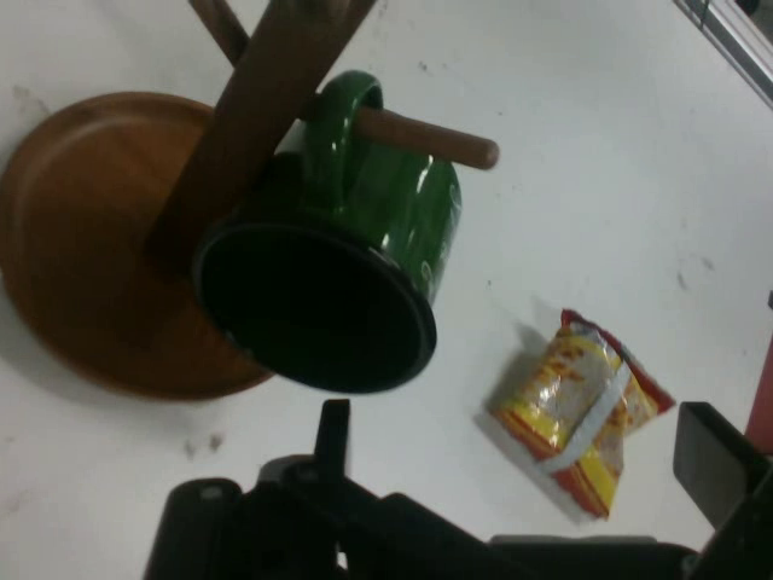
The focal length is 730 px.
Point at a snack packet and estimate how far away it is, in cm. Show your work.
Location: (576, 418)
Endpoints: (541, 471), (631, 354)
Span in the image = √((631 − 541)² + (471 − 354)²) = 148 px
True span ≈ 8.0 cm
Distance from the camera = focal length × true span / span in the image = 730 × 8.0 / 148 = 39.5 cm
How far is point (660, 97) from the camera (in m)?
0.574
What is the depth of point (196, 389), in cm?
30.5
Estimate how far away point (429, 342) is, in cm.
24.1
